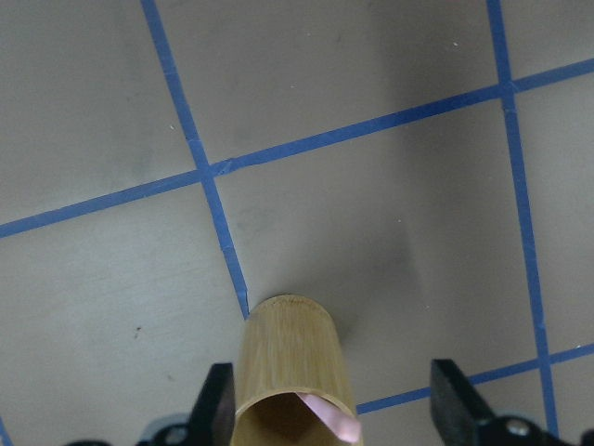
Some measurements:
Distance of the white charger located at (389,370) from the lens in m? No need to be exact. This image doesn't seem to have a white charger in it.
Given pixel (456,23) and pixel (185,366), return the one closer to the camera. Pixel (456,23) is closer to the camera.
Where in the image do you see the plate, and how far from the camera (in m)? I don't see any plate in this image.
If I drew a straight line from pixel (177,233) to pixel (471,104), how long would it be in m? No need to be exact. Estimated: 0.25 m.
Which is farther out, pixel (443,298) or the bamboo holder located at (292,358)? Pixel (443,298) is more distant.
